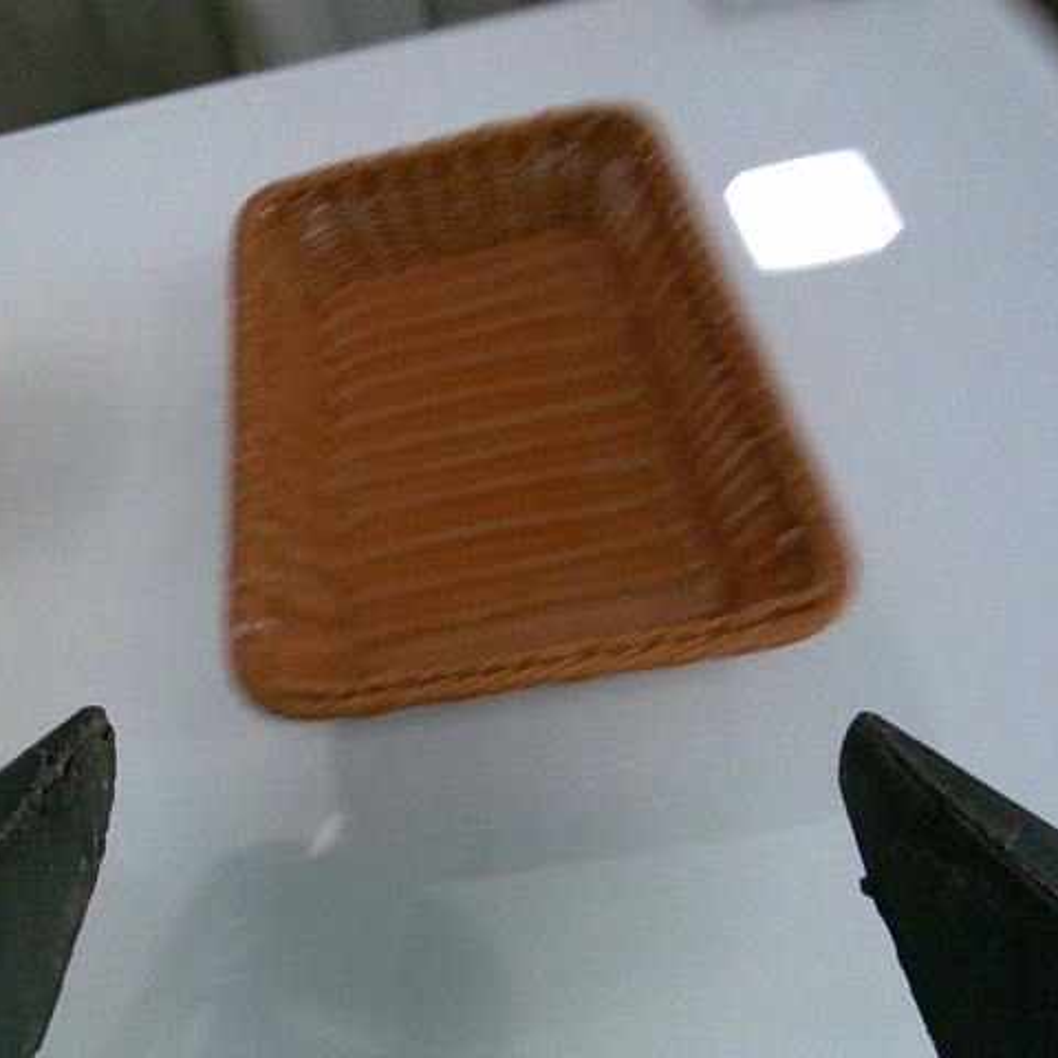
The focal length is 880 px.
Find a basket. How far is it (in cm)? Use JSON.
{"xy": [497, 422], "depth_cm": 46.2}
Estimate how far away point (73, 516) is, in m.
0.507
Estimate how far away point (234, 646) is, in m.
0.348
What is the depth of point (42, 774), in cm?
8.3
